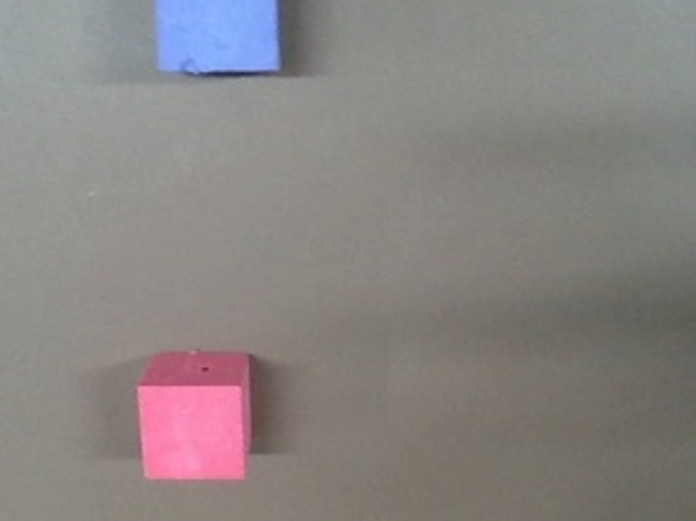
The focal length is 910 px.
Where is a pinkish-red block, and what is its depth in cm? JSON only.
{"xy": [194, 417], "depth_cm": 52.1}
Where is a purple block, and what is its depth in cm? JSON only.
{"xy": [217, 12], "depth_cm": 45.6}
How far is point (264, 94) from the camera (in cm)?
52.4
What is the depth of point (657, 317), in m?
0.56
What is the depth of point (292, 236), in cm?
54.8
